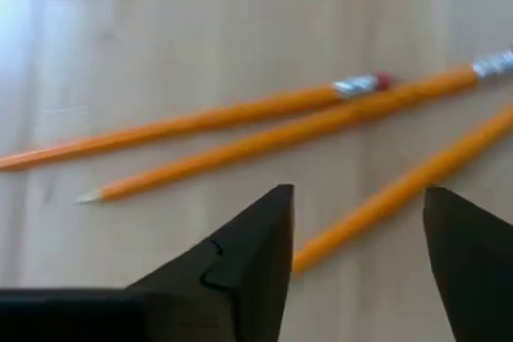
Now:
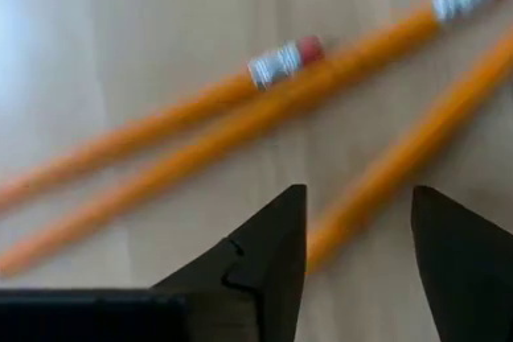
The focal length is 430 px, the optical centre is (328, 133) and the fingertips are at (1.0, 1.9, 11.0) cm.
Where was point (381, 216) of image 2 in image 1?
[407, 209]
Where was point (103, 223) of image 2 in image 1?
[190, 177]
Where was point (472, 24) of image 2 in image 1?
[498, 87]
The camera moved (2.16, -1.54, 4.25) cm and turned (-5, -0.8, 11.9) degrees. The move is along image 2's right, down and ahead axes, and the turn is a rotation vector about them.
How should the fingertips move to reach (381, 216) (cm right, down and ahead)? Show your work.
Same point in image 1: (407, 209)
Lens distortion: small
With the camera's turn undone = (407, 209) rotated by (5, 0.8, -11.9) degrees = (422, 153)
Shift in y = 153 − 216 = -63 px
Pixels from centre = 153 − 133 = 20 px
Depth = (focal length × move down − pixels from centre × move ahead) / shift = (430 × (-1.54) − 20 × 4.25) / (-63) = (-662.2 − 85) / (-63) = -747.2 / (-63) = 11.9 cm
Right of the camera = (x − centre x) × depth / focal length = (381 − 328) × 11.9 / 430 = 1.5 cm
Down from the camera = (y − centre y) × depth / focal length = (216 − 133) × 11.9 / 430 = 2.3 cm
Offset = (right, down, depth) − fingertips = (1.5, 2.3, 11.9) − (1.0, 1.9, 11.0) = (0.5, 0.4, 0.9) cm
Between the fingers? maybe
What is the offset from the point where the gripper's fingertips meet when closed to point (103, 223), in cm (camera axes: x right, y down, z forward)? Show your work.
Same point in image 1: (190, 177)
Lens distortion: small
With the camera's turn undone = (190, 177) rotated by (5, 0.8, -11.9) degrees = (206, 166)
Shift in x = 206 − 103 = 103 px
Pixels from centre = 206 − 328 = -122 px
Depth = (focal length × move right − pixels from centre × move ahead) / shift = (430 × 2.16 − (-122) × 4.25) / 103 = (928.8 − (-518.5)) / 103 = 1447.3 / 103 = 14.1 cm
Right of the camera = (x − centre x) × depth / focal length = (103 − 328) × 14.1 / 430 = -7.4 cm
Down from the camera = (y − centre y) × depth / focal length = (223 − 133) × 14.1 / 430 = 3.0 cm
Offset = (right, down, depth) − fingertips = (-7.4, 3.0, 14.1) − (1.0, 1.9, 11.0) = (-8.4, 1.1, 3.1) cm
Between the fingers? no
